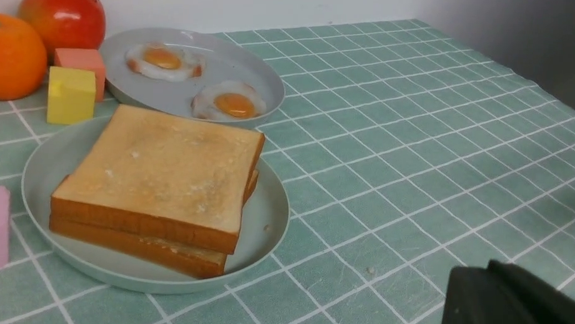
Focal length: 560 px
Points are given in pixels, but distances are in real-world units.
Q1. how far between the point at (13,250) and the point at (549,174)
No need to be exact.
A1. 54 cm

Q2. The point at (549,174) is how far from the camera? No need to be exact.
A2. 63 cm

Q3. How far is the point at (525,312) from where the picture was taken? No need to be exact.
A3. 10 cm

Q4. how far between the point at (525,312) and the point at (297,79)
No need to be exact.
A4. 58 cm

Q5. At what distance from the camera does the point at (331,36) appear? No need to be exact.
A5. 80 cm

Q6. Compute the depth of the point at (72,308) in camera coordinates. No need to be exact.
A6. 32 cm

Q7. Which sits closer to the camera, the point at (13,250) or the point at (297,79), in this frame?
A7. The point at (13,250)

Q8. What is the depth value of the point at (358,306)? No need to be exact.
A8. 39 cm

